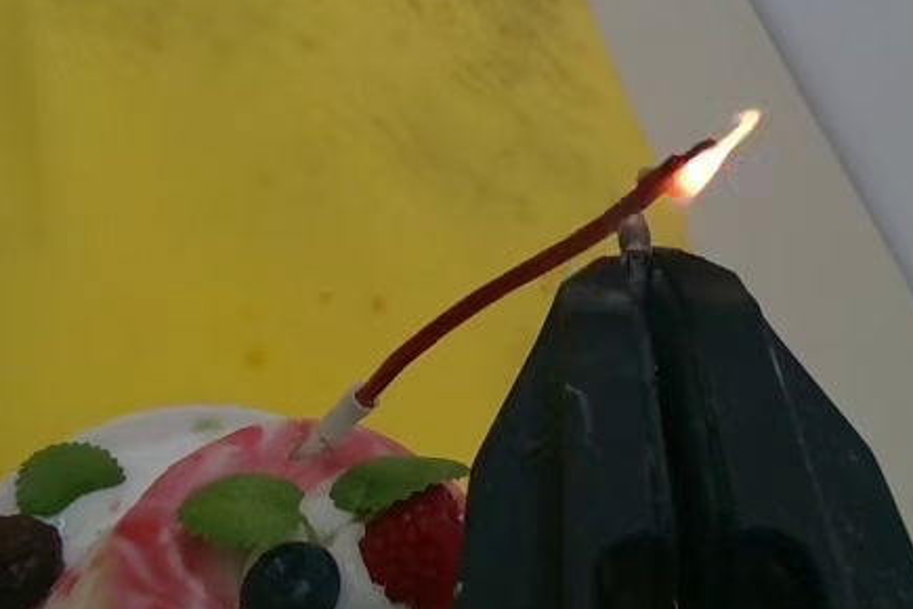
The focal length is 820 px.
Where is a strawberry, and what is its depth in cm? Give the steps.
Location: (414, 538)
Edges: (410, 496), (410, 605)
Size in the image = 605 - 496 = 109 px
True size ≈ 1.7 cm
Depth = focal length * true size / size in the image = 820 * 1.7 / 109 = 12.8 cm
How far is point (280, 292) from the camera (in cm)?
25.5
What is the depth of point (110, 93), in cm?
25.7
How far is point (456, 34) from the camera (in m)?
0.404
